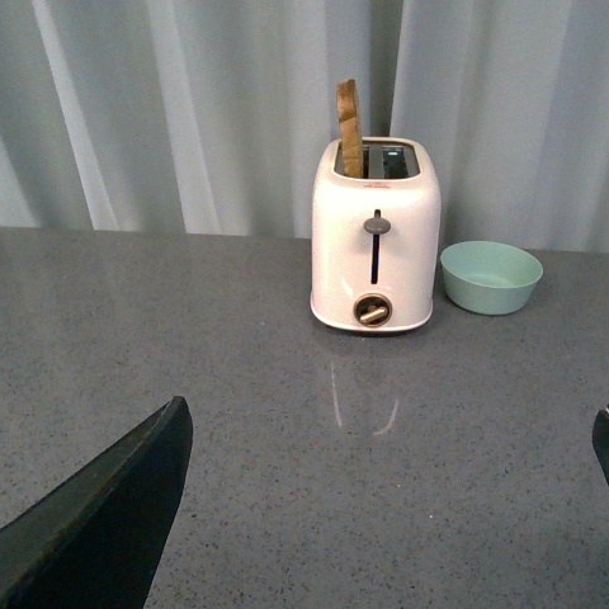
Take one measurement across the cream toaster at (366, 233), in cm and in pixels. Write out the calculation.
Actual span: about 12.5 cm
Endpoints: (312, 233), (437, 235)
Apparent span = sqrt((437 - 312)^2 + (235 - 233)^2) = 125 px
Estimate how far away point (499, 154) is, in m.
0.69
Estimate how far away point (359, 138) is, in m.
0.54
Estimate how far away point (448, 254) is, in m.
0.66
